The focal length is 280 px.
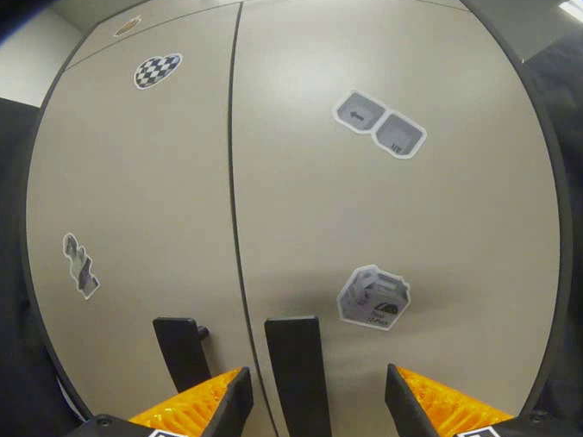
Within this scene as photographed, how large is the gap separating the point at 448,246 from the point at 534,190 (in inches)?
3.68

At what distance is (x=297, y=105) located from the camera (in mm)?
171

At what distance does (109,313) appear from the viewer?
18.2 centimetres

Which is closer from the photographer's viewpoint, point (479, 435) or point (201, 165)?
point (479, 435)

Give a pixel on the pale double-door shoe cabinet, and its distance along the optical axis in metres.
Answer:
(316, 197), 0.167 metres

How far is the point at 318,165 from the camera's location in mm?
168

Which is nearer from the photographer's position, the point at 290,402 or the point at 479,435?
the point at 479,435

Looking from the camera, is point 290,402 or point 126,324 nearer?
point 290,402

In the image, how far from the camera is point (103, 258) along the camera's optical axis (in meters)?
0.184

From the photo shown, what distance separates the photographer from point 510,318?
0.146 m

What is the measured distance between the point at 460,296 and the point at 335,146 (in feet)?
0.455

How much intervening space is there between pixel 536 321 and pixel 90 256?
37.1 cm

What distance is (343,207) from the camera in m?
0.165

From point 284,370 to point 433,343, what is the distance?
0.341ft

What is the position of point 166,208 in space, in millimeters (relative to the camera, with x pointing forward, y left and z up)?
(178, 86, 10)

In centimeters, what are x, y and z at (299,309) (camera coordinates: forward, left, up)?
(16.4, -0.5, -6.4)

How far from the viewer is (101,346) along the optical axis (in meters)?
0.183

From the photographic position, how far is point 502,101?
0.506ft
